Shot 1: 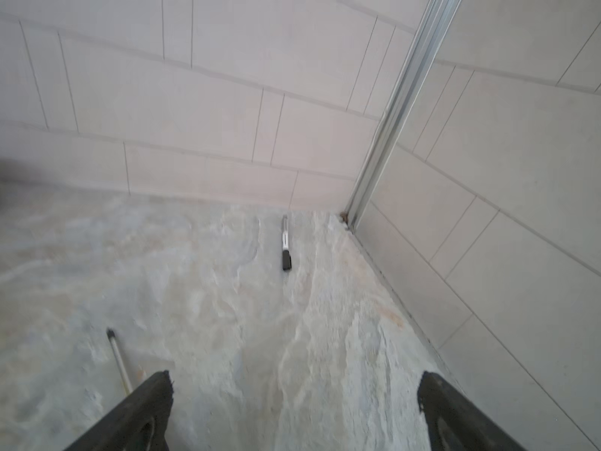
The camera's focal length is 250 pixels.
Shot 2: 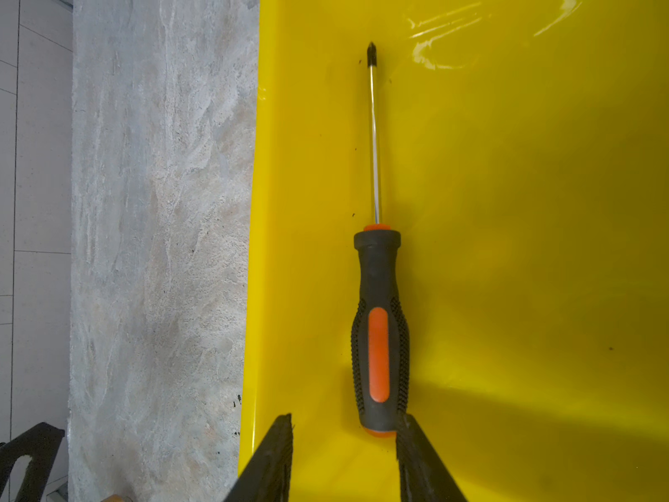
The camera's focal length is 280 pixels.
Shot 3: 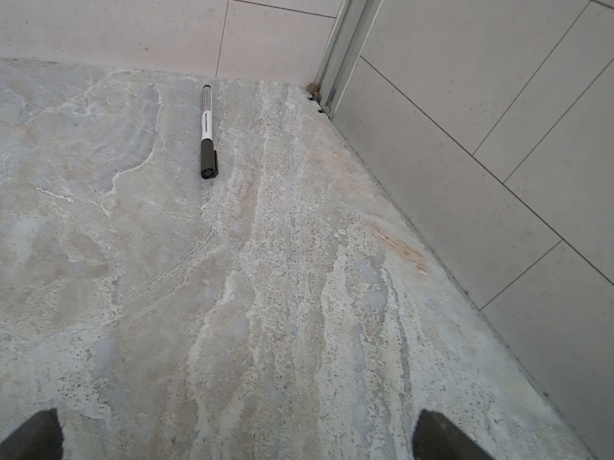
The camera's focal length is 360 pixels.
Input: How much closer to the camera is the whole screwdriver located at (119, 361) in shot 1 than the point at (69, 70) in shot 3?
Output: 11.2 cm
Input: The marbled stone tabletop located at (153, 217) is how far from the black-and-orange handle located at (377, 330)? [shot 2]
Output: about 30.5 cm
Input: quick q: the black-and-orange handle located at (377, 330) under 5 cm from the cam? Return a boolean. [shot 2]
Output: false
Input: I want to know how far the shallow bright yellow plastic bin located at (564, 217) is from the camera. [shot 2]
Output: about 11.9 cm
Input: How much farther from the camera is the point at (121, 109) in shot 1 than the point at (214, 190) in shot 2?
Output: 12.4 cm
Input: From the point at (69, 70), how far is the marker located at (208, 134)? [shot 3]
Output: about 17.4 cm
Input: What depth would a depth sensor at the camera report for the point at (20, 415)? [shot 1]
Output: about 17.8 cm
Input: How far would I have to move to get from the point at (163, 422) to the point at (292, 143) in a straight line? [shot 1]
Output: about 46.1 cm
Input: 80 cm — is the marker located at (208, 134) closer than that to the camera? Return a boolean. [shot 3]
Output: true
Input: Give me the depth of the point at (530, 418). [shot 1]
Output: about 27.1 cm
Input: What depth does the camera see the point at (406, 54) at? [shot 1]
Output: about 45.2 cm
